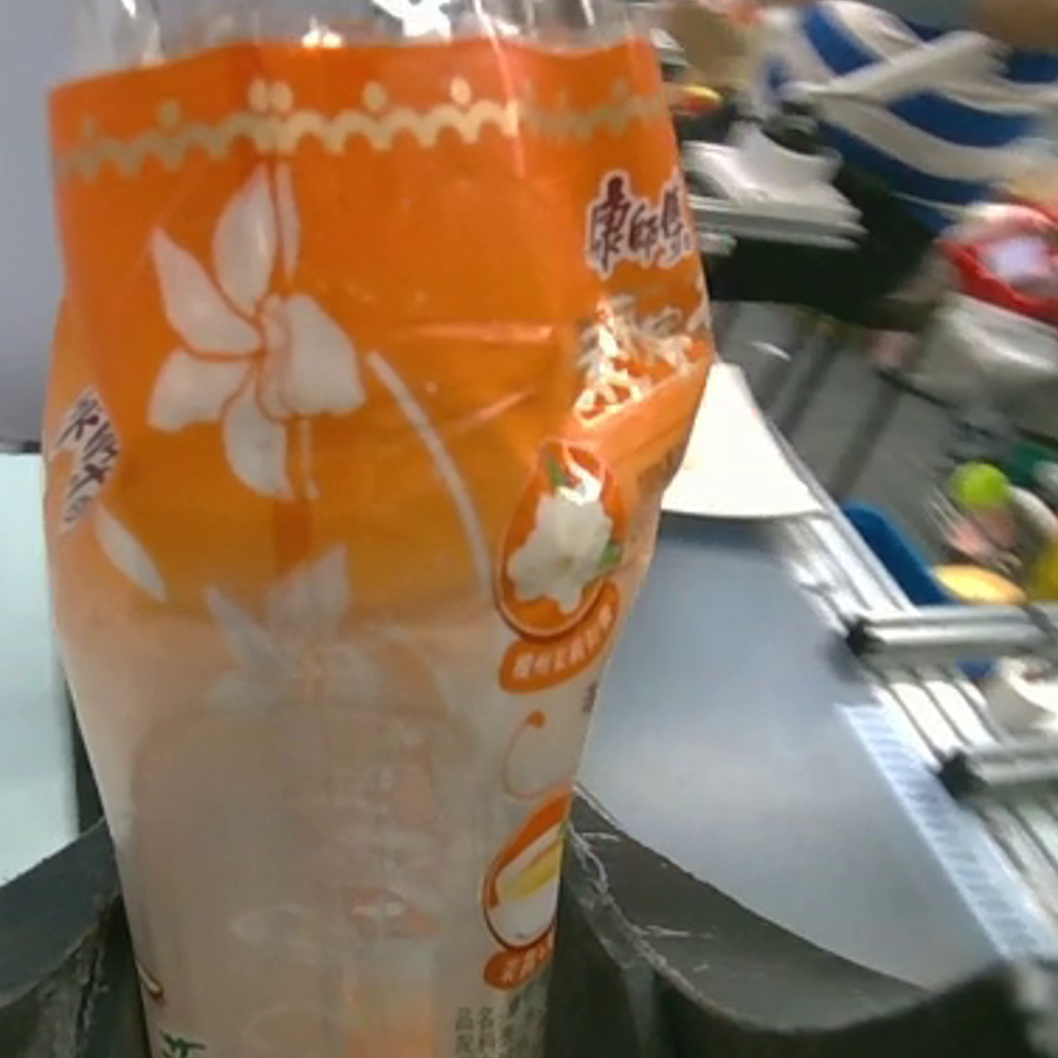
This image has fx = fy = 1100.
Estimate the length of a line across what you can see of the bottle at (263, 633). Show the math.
True size ≈ 4.3 cm
Endpoints: (57, 633), (617, 633)
Size in pixels = 617 - 57 = 560 px
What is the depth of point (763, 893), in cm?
61.4
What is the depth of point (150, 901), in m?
0.09
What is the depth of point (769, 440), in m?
0.93
